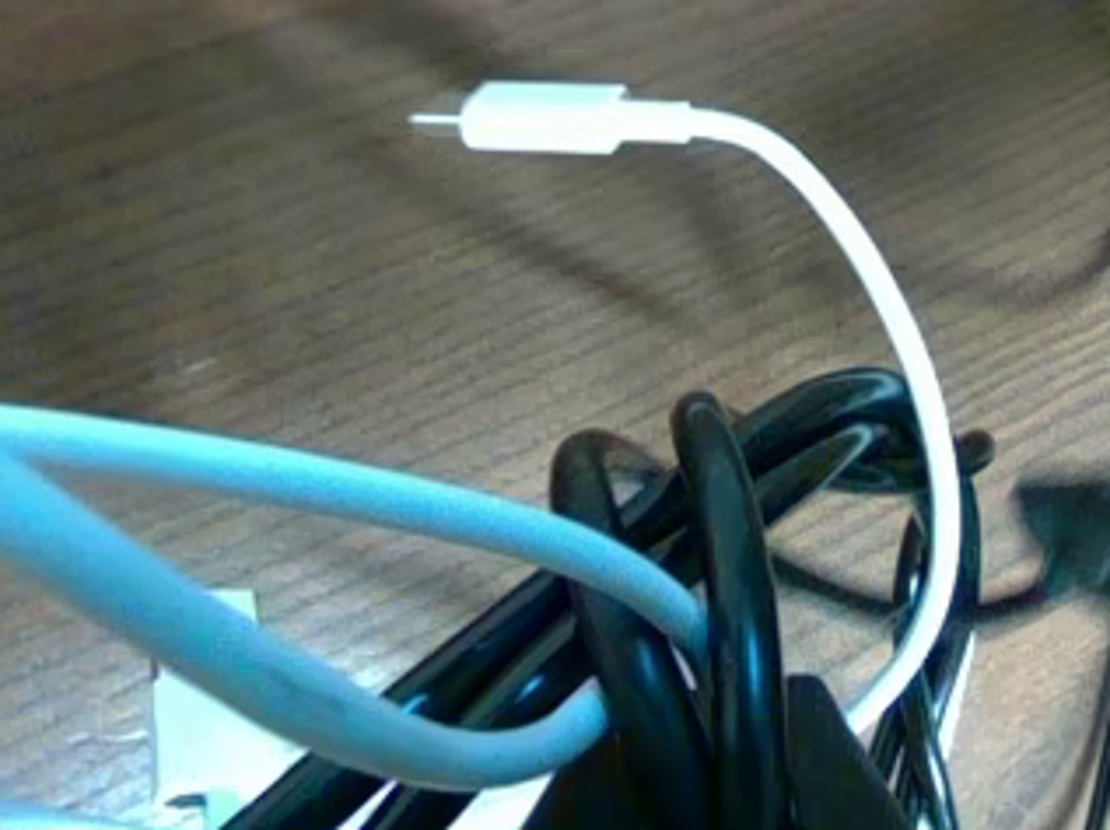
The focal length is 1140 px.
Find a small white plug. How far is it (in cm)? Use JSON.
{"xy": [586, 120], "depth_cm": 22.5}
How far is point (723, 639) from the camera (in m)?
0.08
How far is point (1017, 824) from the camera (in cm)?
25.0
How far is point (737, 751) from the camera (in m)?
0.07
